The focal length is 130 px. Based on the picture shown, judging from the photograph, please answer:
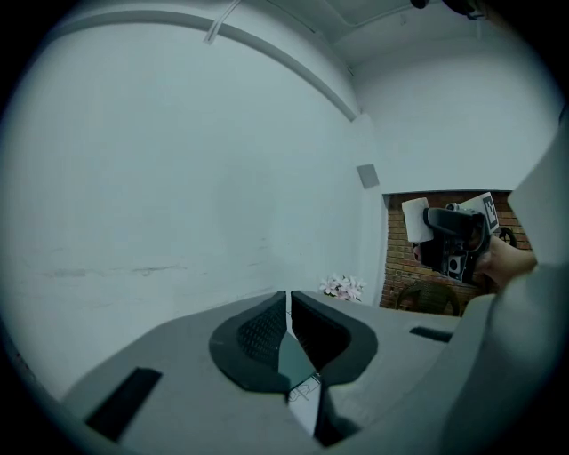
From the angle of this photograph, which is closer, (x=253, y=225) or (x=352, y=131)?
(x=253, y=225)

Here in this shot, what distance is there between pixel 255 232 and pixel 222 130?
1.256ft

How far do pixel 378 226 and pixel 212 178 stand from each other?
124.0 cm

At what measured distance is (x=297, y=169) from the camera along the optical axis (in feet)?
1.958

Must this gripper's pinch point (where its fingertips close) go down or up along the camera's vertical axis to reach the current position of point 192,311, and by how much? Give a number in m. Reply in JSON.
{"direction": "down", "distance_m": 0.219}

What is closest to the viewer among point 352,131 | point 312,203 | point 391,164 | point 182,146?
point 182,146

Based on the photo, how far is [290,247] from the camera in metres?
0.583

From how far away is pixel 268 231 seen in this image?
1.685ft

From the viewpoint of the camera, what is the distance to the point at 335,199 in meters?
0.804

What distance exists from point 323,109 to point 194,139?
86.7 cm

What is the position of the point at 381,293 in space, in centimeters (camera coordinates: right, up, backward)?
(101.5, -71.4, -115.8)

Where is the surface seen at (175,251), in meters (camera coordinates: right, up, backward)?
(-0.316, -0.070, -0.317)

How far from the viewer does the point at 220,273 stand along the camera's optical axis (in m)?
0.401

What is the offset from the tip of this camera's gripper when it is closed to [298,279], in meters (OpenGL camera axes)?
(0.051, -0.202, -0.508)

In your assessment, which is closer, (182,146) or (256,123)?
(182,146)

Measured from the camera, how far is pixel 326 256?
2.484 feet

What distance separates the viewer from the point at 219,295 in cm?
39.4

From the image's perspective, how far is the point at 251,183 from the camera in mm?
461

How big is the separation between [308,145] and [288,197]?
0.337 meters

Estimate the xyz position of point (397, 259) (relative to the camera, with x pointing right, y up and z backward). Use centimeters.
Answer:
(107.9, -32.4, -105.7)

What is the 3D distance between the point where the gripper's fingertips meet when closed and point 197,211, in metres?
0.379

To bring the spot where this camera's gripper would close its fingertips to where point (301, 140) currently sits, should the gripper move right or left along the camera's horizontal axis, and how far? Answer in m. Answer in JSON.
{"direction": "right", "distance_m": 0.072}

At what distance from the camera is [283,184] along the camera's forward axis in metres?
0.549

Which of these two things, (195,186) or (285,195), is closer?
(195,186)

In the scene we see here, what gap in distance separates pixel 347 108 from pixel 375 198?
0.832 meters

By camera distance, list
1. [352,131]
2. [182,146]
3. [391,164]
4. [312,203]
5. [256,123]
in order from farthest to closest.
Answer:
[352,131], [391,164], [312,203], [256,123], [182,146]

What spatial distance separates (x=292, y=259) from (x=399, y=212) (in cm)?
117.4
